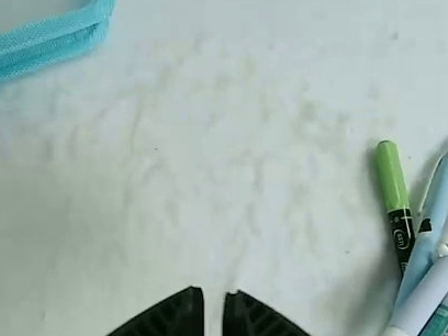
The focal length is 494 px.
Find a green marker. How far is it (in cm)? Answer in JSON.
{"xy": [390, 193], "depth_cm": 25.9}
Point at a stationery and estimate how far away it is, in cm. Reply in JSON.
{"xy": [426, 266], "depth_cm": 23.6}
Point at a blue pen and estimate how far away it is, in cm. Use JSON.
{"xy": [434, 215], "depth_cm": 25.3}
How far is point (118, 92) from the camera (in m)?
0.265
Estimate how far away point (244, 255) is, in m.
0.250
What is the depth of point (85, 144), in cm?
25.5
